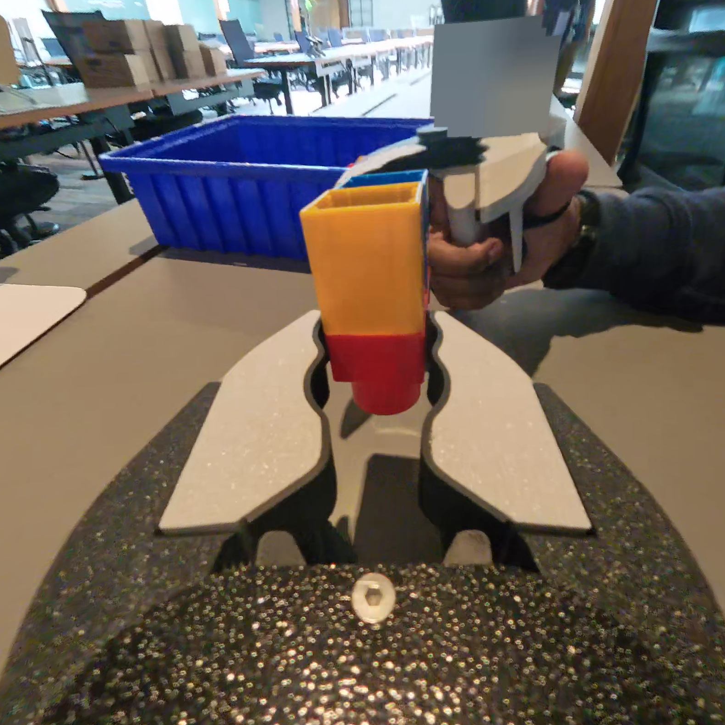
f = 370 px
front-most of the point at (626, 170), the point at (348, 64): The point at (626, 170).
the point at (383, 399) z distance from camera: 5.0 in.
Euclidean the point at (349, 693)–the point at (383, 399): 3.5 in.
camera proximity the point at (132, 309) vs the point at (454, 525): The point at (454, 525).
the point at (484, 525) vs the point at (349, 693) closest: The point at (349, 693).
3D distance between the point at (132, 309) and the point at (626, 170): 56.3 in.
